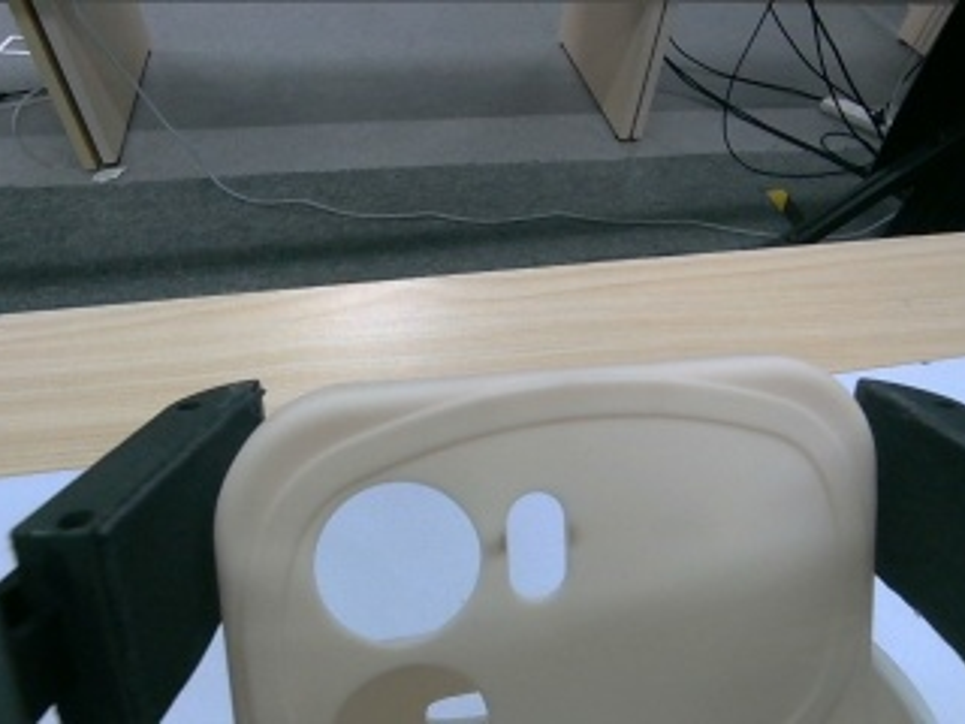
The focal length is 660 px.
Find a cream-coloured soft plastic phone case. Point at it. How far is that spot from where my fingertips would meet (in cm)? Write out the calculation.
Where the fingertips would meet: at (558, 406), depth ~ 11.4 cm
Cream-coloured soft plastic phone case: at (698, 460), depth ~ 7.0 cm
Forward = object depth - fingertip depth = 7.0 - 11.4 = -4.4 cm
Right of the fingertips ~ 1.1 cm
Down from the fingertips ~ 0.3 cm
Total distance = sqrt(forward**2 + right**2 + down**2) = sqrt((-4.4)**2 + 1.1**2 + 0.3**2) = 4.5 cm
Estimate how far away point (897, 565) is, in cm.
8.3
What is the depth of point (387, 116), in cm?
162.8
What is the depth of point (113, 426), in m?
0.246
